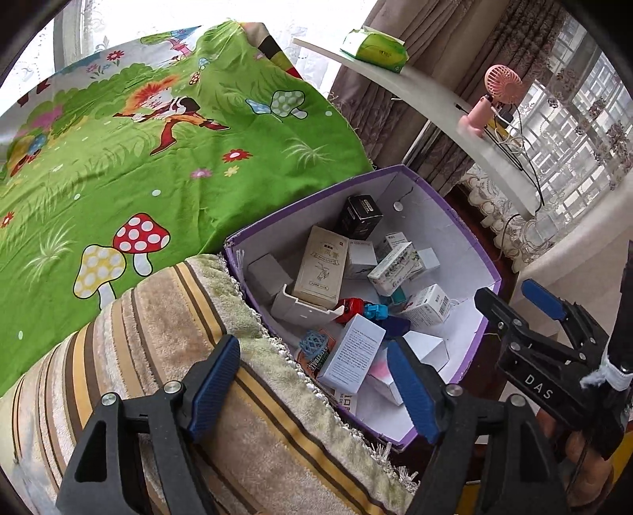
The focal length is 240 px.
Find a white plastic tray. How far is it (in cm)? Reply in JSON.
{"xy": [297, 309], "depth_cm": 26.7}
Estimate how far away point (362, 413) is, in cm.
26.8
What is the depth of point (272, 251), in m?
0.288
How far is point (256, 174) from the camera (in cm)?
24.4
